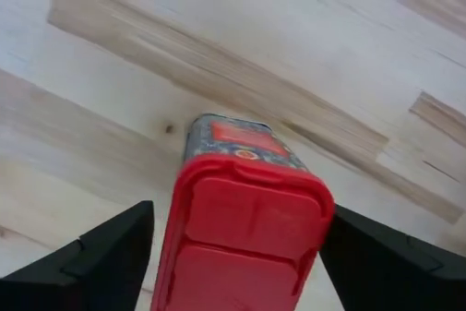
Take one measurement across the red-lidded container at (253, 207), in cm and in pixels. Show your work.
Physical span ≈ 4.6 cm
Opposite edges: (169, 218), (318, 248)
Span in pixels = √((318 - 169)² + (248 - 218)²) = 152 px
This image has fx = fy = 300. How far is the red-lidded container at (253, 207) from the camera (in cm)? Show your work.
Distance = focal length × physical span / span in pixels = 300 × 4.6 / 152 = 9.1 cm
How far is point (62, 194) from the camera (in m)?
0.173
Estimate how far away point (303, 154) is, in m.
0.165
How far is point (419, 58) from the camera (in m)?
0.149
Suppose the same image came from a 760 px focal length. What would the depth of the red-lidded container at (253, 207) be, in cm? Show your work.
Distance = focal length × physical span / span in pixels = 760 × 4.6 / 152 = 23.0 cm
